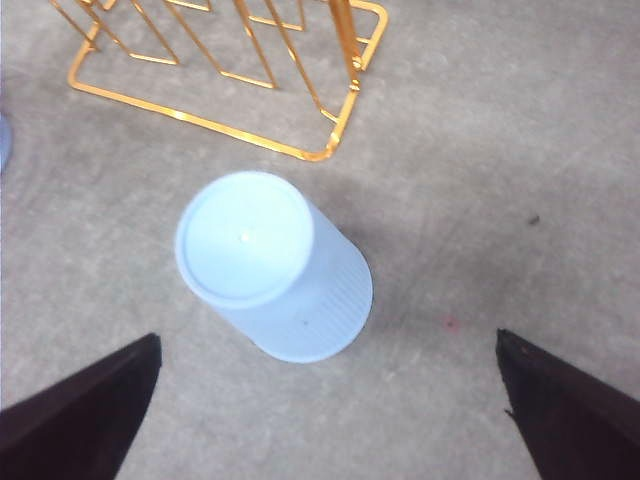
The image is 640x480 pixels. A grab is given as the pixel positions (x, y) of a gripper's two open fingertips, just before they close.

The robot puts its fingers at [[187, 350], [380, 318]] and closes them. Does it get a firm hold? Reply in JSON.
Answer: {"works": false, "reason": "slips"}

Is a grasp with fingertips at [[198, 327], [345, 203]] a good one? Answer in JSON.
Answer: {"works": true}

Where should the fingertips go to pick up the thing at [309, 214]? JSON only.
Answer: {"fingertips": [[217, 337], [341, 206]]}

